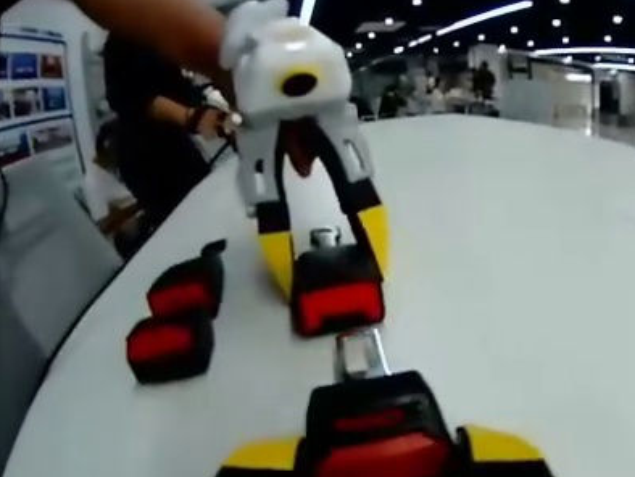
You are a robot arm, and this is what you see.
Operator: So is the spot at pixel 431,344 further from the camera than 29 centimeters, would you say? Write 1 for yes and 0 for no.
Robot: 0
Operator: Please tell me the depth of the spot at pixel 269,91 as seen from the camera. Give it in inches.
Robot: About 7.4 inches
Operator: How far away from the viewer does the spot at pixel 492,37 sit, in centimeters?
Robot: About 460.2 centimeters
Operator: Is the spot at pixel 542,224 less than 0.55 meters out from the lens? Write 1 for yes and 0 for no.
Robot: 1
